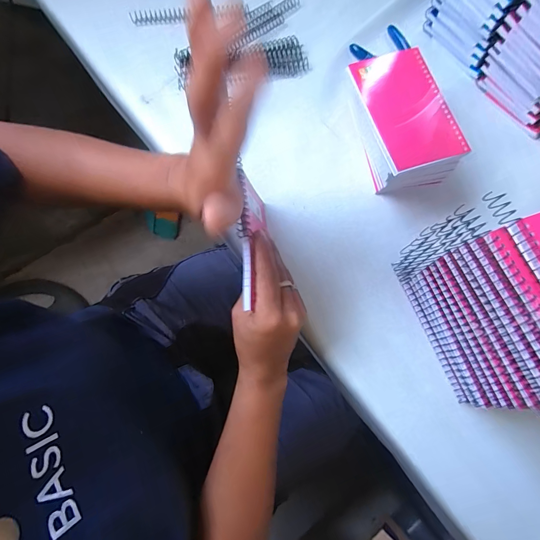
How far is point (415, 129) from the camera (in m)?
0.31
